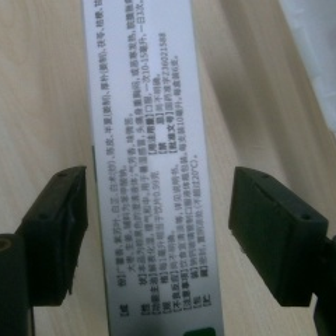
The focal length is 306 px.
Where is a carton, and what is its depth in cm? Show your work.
Pixel: (150, 105)
Endpoints: (95, 173), (208, 163)
Span in the image = √((208 − 95)² + (173 − 163)²) = 113 px
Actual span ≈ 2.7 cm
Distance = focal length × actual span ÷ span in the image = 306 × 2.7 ÷ 113 = 7.3 cm
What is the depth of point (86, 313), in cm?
16.3
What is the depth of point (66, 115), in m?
0.166
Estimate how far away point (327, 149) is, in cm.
17.0
